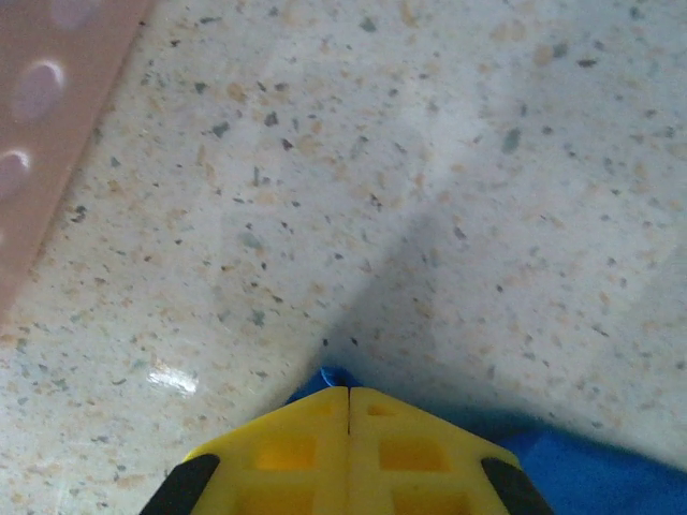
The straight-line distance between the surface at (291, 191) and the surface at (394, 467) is 5.8 cm.
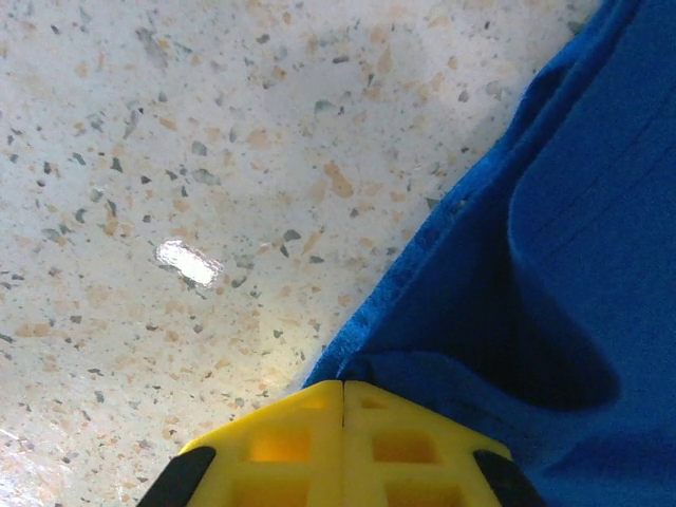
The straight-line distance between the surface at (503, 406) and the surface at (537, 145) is 5.3 cm.
